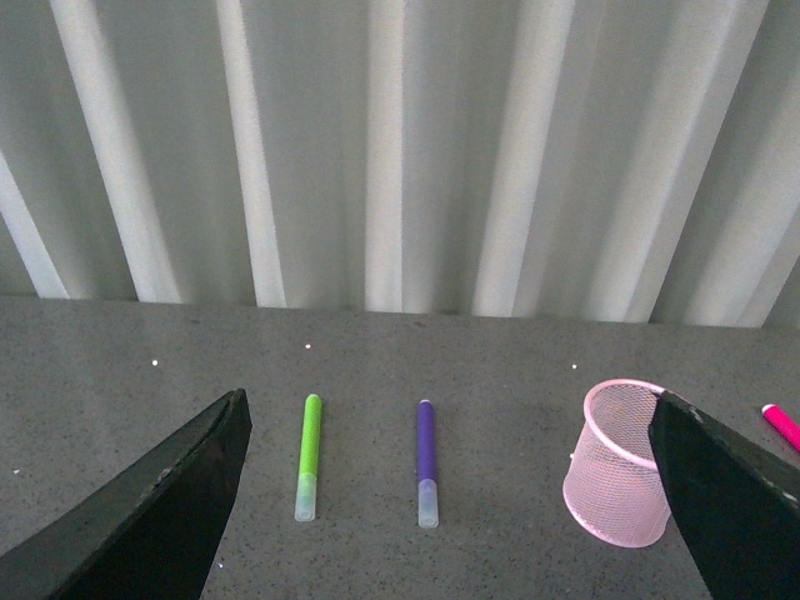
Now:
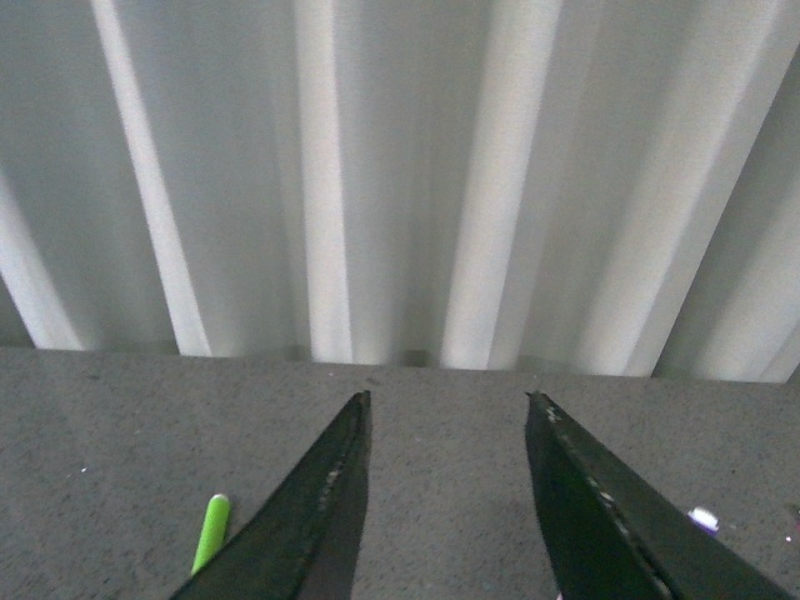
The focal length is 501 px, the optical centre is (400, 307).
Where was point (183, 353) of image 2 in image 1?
[260, 304]
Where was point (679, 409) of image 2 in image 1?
[669, 345]
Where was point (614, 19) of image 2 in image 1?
[610, 31]
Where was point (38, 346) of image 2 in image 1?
[143, 299]
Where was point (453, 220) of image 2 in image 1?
[484, 191]
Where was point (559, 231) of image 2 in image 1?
[569, 200]
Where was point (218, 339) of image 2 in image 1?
[291, 291]
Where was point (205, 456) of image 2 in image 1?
[295, 374]
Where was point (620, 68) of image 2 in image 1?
[616, 68]
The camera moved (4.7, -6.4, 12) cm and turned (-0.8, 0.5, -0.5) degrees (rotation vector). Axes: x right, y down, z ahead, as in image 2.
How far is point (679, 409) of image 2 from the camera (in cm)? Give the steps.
Same point in image 1: (669, 345)
Lens distortion: small
Corrected for the turn = (669, 345) rotated by (0.8, -0.5, 0.5) degrees = (663, 340)
Parallax in y = 340 - 409 = -69 px
Pixels from centre = 340 - 307 = 33 px
Depth = (focal length · move down - pixels from centre · move ahead) / parallax = (501 · (-6.4) - 33 · 12) / (-69) = (-3206.4 - 396) / (-69) = -3602.4 / (-69) = 52.2 cm
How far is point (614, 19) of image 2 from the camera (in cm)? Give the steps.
Same point in image 1: (610, 31)
Lens distortion: small
Corrected for the turn = (610, 31) rotated by (0.8, -0.5, 0.5) degrees = (609, 25)
Parallax in y = 25 - 19 = 6 px, too small to triangulate
Estimated depth ≈ 38.8 cm
